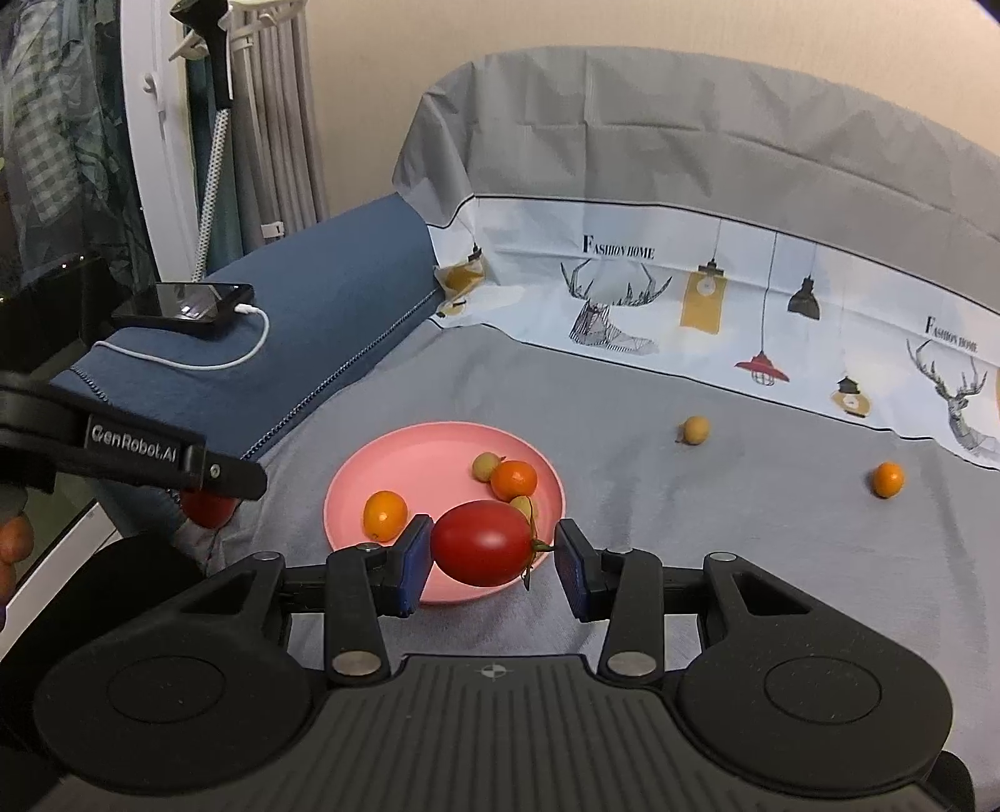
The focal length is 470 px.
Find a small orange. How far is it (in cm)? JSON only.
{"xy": [512, 478], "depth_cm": 38.3}
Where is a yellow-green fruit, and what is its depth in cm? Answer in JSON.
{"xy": [484, 463], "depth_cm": 40.9}
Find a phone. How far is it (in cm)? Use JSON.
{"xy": [195, 308], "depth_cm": 35.7}
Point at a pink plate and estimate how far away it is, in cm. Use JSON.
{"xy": [425, 463], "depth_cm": 43.2}
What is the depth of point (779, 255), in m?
0.57
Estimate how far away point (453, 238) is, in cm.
65.6
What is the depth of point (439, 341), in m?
0.59
